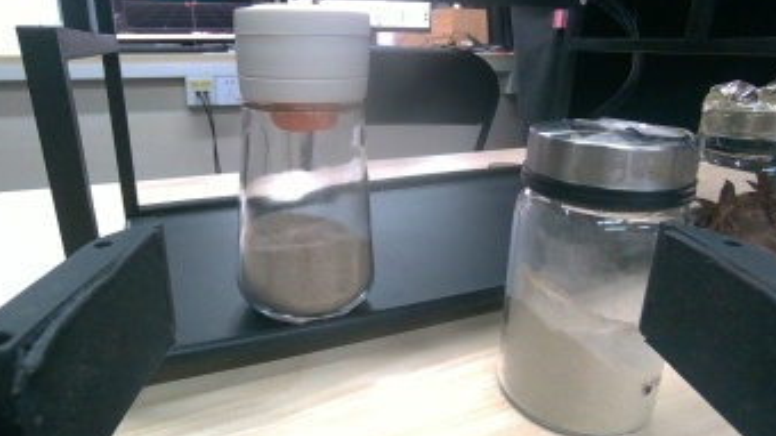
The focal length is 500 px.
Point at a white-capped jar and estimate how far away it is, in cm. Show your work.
Position in the image: (302, 163)
Edge pixels: (303, 7), (306, 320)
Size in the image = √((306 - 303)² + (320 - 7)²) = 313 px
Physical size ≈ 14.2 cm
Distance from the camera = focal length × physical size / size in the image = 500 × 14.2 / 313 = 22.7 cm
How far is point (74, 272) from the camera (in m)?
0.07
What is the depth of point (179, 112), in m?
1.66
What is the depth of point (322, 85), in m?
0.21
